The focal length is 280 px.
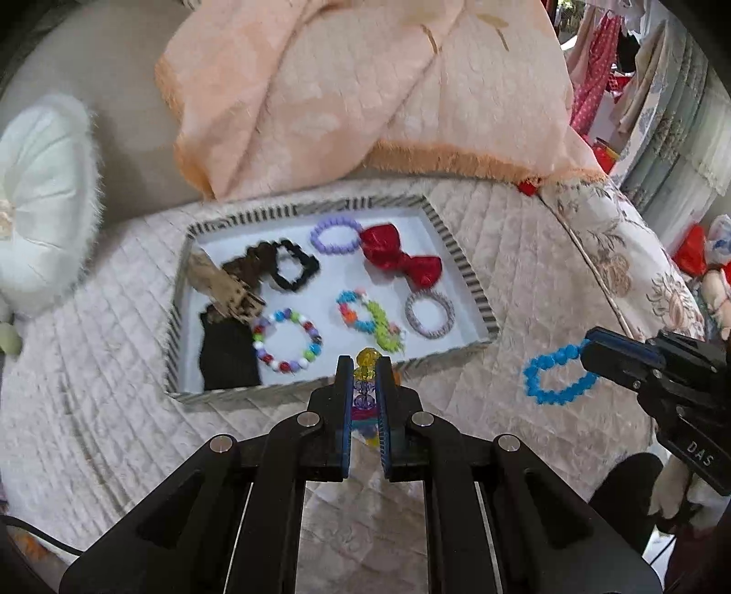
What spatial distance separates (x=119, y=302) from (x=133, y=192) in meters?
0.237

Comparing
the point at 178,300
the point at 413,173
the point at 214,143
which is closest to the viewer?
the point at 178,300

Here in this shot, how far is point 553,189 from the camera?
495 millimetres

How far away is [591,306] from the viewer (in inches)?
13.39

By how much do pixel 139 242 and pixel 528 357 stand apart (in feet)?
1.910

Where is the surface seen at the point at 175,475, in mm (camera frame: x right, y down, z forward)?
(-47, 44, 49)

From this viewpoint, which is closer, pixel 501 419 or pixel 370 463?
pixel 370 463

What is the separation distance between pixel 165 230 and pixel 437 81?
0.484m

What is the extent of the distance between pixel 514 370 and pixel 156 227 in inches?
22.15

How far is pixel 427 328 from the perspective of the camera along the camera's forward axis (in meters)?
0.291

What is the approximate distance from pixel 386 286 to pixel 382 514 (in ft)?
0.779

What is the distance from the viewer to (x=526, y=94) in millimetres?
352

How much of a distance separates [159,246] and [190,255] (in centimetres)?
11.2

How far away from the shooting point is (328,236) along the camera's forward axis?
357 millimetres

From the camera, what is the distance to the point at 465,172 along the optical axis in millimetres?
463

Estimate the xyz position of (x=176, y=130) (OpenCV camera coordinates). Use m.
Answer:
(-0.297, -0.271, 0.318)

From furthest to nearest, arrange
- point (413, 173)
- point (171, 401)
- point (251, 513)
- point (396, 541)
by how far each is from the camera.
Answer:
1. point (413, 173)
2. point (171, 401)
3. point (396, 541)
4. point (251, 513)

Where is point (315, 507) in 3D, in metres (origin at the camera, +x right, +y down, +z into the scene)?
(-0.039, 0.173, 0.186)

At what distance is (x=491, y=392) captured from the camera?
10.14 inches

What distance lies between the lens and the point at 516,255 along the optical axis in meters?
0.375

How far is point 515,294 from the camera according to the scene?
333 mm

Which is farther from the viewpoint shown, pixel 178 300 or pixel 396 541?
pixel 178 300

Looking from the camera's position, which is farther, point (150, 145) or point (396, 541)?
point (150, 145)
